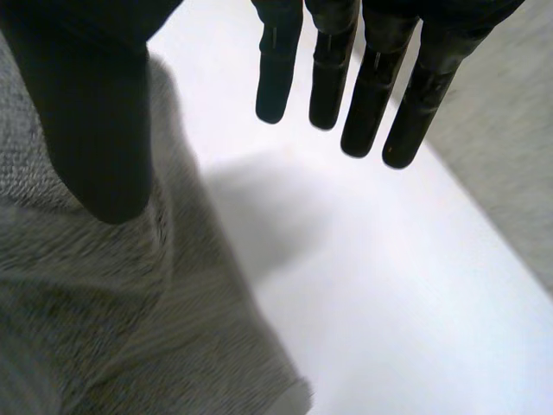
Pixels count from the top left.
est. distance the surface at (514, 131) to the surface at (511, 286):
226 mm.
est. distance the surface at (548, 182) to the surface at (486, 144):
99 mm.
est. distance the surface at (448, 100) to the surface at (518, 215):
210 mm.
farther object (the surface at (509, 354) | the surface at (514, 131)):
The surface at (514, 131).
